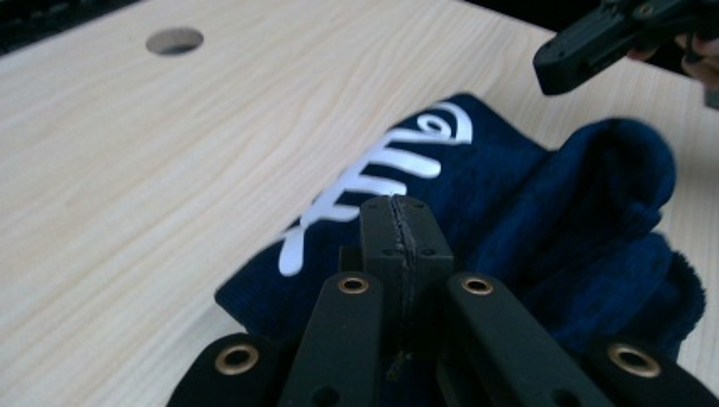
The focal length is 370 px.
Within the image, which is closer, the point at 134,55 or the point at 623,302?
the point at 623,302

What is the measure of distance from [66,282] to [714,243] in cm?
38.0

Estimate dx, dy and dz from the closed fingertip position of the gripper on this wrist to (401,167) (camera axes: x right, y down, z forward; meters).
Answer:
(0.011, -0.025, 0.066)

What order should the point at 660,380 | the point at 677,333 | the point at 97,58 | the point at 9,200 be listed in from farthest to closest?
the point at 97,58 > the point at 9,200 > the point at 677,333 > the point at 660,380

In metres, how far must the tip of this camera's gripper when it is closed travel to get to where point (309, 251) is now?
0.04

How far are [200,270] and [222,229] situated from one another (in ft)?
0.09

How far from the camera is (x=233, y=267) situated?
201mm

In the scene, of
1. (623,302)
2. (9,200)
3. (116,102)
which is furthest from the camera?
(116,102)

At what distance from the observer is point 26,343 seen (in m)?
0.17

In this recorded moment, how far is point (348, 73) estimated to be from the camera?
1.034ft

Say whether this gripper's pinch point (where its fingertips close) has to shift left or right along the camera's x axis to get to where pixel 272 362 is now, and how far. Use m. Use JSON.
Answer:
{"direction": "left", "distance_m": 0.023}

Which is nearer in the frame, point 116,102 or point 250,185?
point 250,185

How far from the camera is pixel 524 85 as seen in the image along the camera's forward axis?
0.32m

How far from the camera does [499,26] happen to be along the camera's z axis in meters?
0.38

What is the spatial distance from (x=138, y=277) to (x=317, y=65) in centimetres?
21.9

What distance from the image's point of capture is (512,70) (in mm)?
335

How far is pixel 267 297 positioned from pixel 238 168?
0.454 feet

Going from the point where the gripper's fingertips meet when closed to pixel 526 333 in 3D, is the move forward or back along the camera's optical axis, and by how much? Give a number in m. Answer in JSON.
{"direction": "back", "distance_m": 0.055}

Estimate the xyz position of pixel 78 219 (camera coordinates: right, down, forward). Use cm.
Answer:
(-16.4, 0.9, 21.3)

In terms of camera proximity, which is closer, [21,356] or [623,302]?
[623,302]

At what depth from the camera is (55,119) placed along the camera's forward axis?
262 millimetres

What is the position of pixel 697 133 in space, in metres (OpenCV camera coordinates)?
(0.275, -0.058, 0.297)

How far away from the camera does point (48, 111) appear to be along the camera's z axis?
0.875 feet

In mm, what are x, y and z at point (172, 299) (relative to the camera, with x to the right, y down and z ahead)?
(-96, 49, 188)

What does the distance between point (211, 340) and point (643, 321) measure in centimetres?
19.8

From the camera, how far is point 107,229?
210 millimetres

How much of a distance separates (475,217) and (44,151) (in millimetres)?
276
